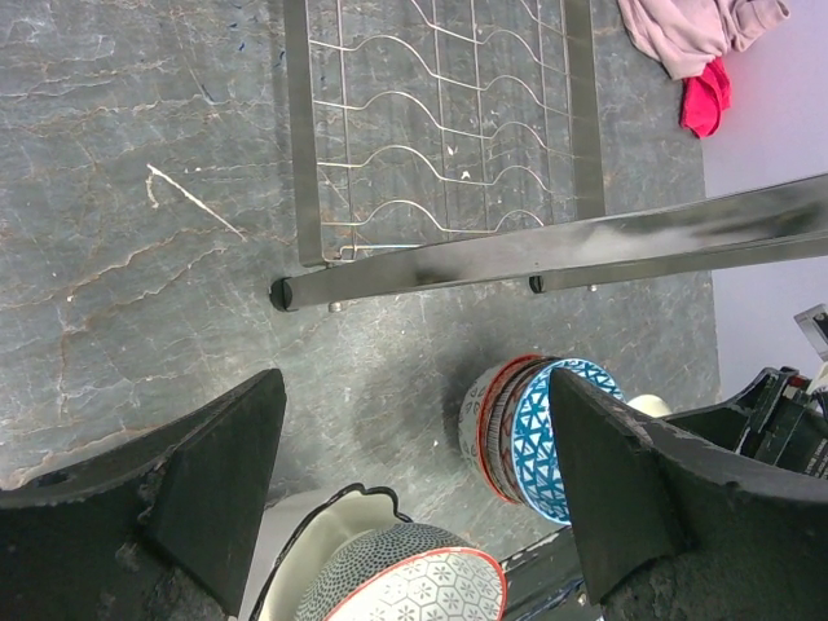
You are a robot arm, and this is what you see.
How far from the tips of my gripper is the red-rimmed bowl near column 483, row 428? ~22.7 centimetres.
